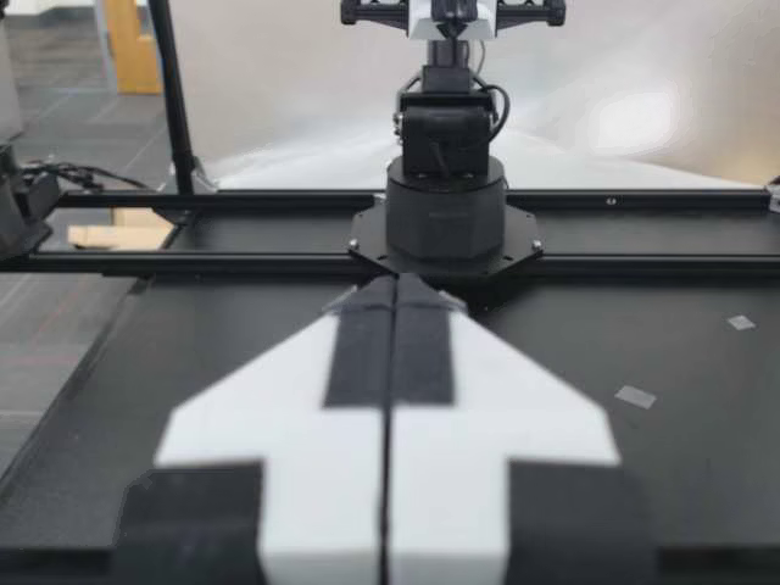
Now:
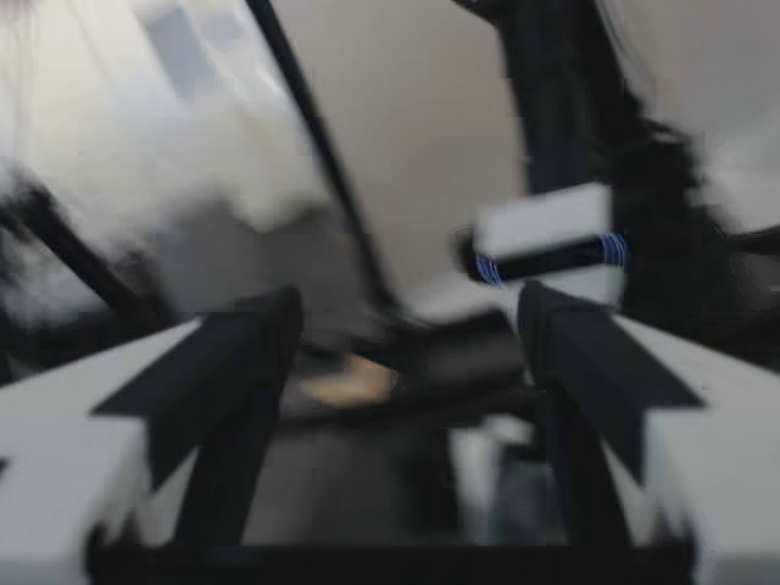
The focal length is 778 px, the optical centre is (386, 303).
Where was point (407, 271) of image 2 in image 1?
[212, 137]
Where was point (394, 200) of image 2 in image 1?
[217, 63]
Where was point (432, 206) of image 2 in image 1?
[253, 81]
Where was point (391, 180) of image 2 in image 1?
[219, 43]
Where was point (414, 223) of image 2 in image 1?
[231, 92]
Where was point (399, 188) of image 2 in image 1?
[225, 52]
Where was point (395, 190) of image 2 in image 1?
[220, 54]
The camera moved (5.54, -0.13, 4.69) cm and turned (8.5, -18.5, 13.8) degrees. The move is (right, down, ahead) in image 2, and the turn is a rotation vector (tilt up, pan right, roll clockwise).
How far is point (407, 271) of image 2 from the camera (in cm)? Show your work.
Same point in image 1: (212, 137)
Lens distortion: small
Corrected for the turn = (212, 137) rotated by (-8.5, 18.5, -13.8) degrees = (446, 272)
Disparity in x = 446 - 407 = 39 px
Pixels from centre = 446 - 386 = 60 px
Depth = (focal length * move right - pixels from centre * move ahead) / disparity = (778 * 5.54 - 60 * 4.69) / 39 = (4310.12 - 281.4) / 39 = 4028.72 / 39 = 103.3 cm
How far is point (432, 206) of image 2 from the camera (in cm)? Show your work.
Same point in image 1: (253, 81)
Lens distortion: small
Corrected for the turn = (253, 81) rotated by (-8.5, 18.5, -13.8) degrees = (471, 210)
Disparity in x = 471 - 432 = 39 px
Pixels from centre = 471 - 386 = 85 px
Depth = (focal length * move right - pixels from centre * move ahead) / disparity = (778 * 5.54 - 85 * 4.69) / 39 = (4310.12 - 398.65) / 39 = 3911.47 / 39 = 100.3 cm
